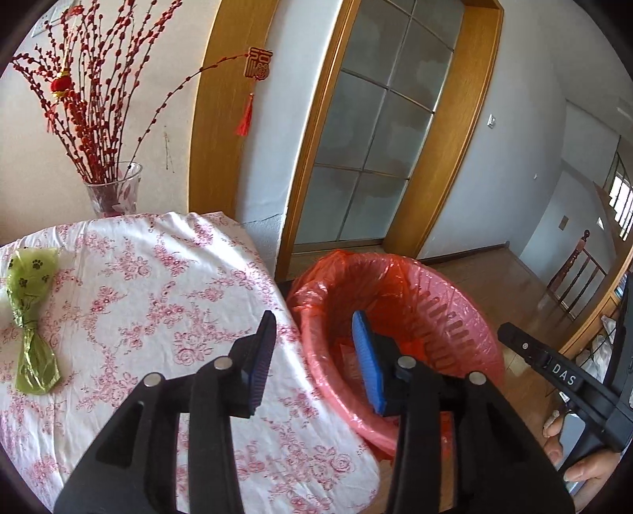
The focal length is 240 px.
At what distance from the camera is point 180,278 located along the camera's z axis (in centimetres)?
24.2

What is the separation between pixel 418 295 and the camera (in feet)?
1.21

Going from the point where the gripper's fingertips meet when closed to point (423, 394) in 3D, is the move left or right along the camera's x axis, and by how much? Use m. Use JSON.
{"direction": "right", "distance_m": 0.033}

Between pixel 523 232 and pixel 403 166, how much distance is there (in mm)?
3359

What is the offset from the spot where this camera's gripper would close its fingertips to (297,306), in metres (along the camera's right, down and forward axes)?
(-0.017, 0.015, 0.115)

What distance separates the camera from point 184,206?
27.73 inches

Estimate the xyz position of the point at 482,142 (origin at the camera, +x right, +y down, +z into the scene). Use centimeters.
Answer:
(109.7, -75.5, 117.1)

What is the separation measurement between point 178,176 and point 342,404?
739 millimetres

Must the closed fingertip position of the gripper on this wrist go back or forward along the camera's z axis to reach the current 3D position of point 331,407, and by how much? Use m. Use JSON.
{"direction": "forward", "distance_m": 0.043}

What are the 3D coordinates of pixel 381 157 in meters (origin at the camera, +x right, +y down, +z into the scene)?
(0.398, -0.596, 1.321)

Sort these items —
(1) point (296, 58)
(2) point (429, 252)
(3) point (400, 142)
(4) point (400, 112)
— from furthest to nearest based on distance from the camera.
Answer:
(2) point (429, 252)
(3) point (400, 142)
(4) point (400, 112)
(1) point (296, 58)

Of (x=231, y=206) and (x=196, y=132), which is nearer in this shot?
(x=196, y=132)

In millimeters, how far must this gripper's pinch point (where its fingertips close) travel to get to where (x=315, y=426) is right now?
102

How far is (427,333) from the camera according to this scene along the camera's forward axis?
0.37 m

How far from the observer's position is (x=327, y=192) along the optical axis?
1325 millimetres

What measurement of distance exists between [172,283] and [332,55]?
0.77 meters

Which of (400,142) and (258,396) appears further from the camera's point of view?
(400,142)

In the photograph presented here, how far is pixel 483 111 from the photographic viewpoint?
999 mm

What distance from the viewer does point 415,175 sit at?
1.45m

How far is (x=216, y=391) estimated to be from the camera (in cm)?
6.2

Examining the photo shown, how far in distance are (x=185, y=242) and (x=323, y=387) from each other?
0.24m

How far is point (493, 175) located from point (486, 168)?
0.711ft

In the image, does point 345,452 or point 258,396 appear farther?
point 345,452

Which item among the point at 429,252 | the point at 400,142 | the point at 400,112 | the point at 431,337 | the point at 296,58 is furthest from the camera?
the point at 429,252

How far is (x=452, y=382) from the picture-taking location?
6.4 centimetres

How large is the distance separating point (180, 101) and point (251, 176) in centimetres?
34.8

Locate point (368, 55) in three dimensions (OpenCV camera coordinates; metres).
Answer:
(0.262, -0.992, 0.860)
